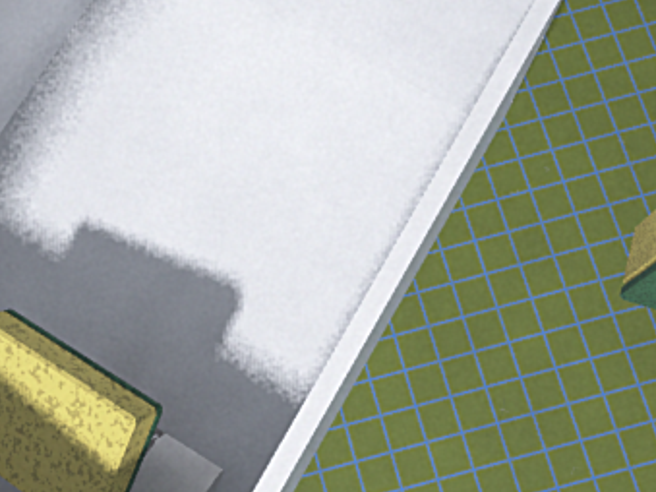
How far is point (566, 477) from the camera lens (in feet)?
2.173

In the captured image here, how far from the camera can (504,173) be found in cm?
70.5

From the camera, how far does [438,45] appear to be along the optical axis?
2.097 ft

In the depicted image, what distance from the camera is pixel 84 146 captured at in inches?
27.70

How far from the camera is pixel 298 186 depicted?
69.9 cm

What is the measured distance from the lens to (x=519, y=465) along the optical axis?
0.663 metres

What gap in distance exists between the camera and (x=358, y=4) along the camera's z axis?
2.114 feet

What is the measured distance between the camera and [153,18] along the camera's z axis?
2.380 ft
